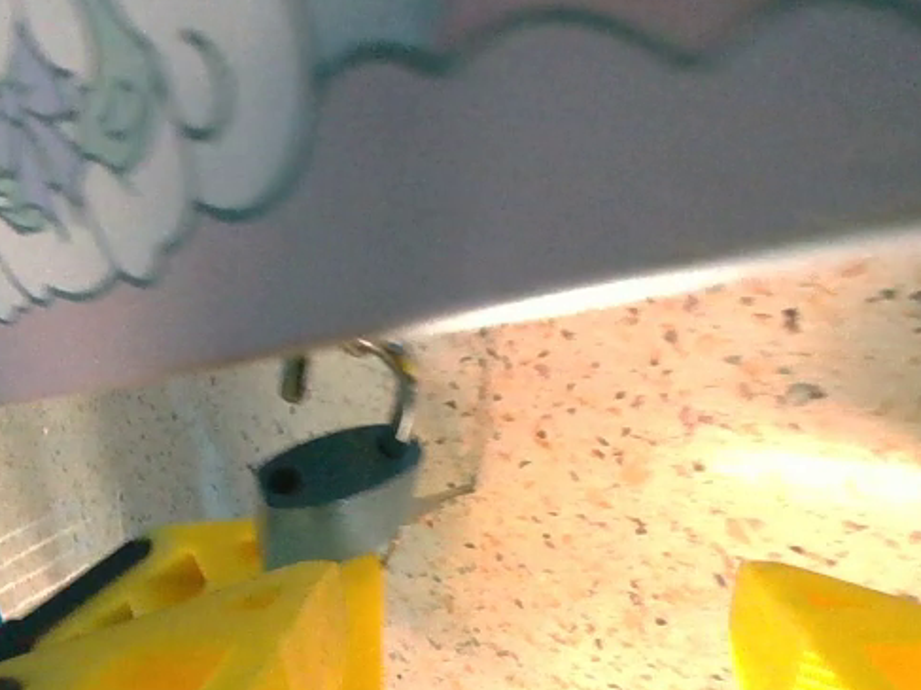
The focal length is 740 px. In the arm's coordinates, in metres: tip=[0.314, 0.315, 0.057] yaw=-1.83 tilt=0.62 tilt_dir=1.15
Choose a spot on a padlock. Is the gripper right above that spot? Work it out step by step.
Padlock: at (337, 490)
Where the gripper would land: (687, 447)
Gap right in the image ~ -0.035 m
Gap up in the image ~ 0.004 m
Image right, in the arm's axes = (cos(yaw), sin(yaw)) = (cos(-1.83), sin(-1.83)) = (-0.256, -0.967)
Image up, in the arm's axes = (-sin(yaw), cos(yaw)) = (0.967, -0.256)
Move = gap right * image right + gap up * image up = -0.035 * (-0.256, -0.967) + 0.004 * (0.967, -0.256) = (0.013, 0.033) m
Target = tip + move = (0.314, 0.315) + (0.013, 0.033) = (0.327, 0.348) m
Distance to move = sqrt(0.013**2 + 0.033**2) = 0.035 m
Lined up (within 0.02 m)? 0.035 >= 0.02, so no
